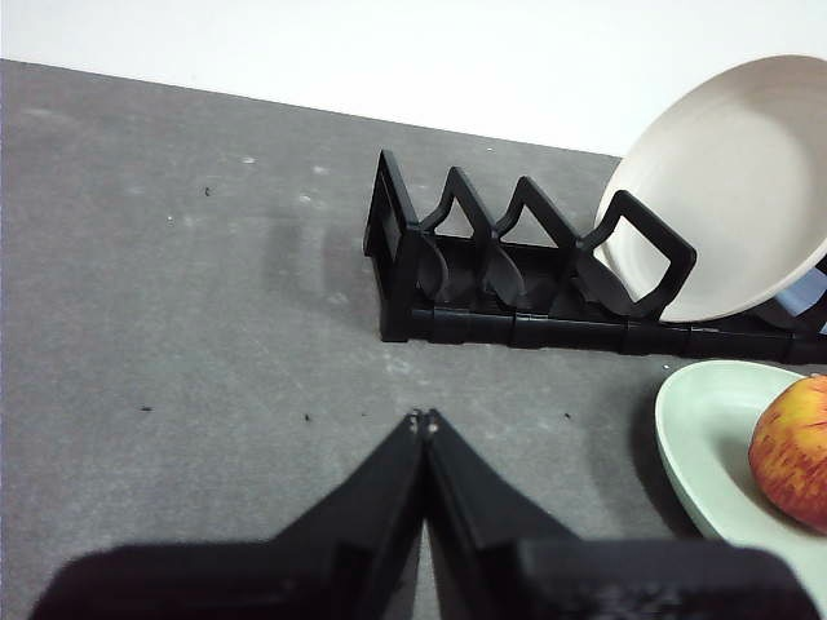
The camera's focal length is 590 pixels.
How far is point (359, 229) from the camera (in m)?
0.471
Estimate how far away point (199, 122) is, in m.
0.593
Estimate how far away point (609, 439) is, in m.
0.324
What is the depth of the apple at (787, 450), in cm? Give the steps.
Physical size: about 6.1 cm
Edges: (787, 388), (787, 514)
Apparent size = 514 - 388 = 126 px
Distance = focal length * physical size / apparent size = 590 * 6.1 / 126 = 28.6 cm
